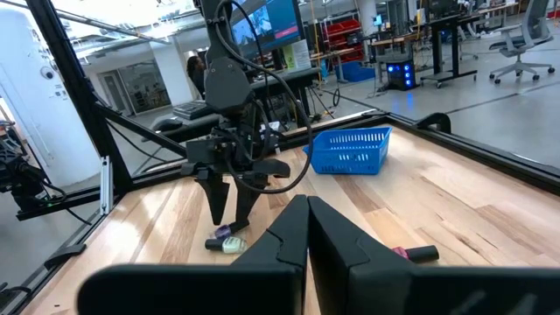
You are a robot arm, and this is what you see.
With the picture turned half a revolution, where would the bottle located at (232, 245) lie relative to the gripper, left or right? Format: JSON
Answer:
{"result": "right"}
Swiping the bottle located at (232, 245) toward the gripper: left or right, from the camera's view? Format: JSON
Answer:
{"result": "right"}
